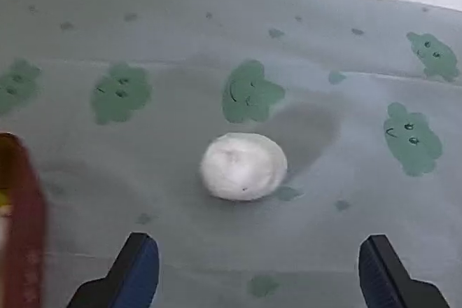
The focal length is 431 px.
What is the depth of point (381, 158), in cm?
28.0
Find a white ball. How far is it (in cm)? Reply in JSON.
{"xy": [243, 167], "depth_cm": 22.8}
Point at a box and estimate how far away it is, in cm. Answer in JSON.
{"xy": [26, 237], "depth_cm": 18.3}
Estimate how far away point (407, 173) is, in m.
0.27
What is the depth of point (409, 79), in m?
0.34
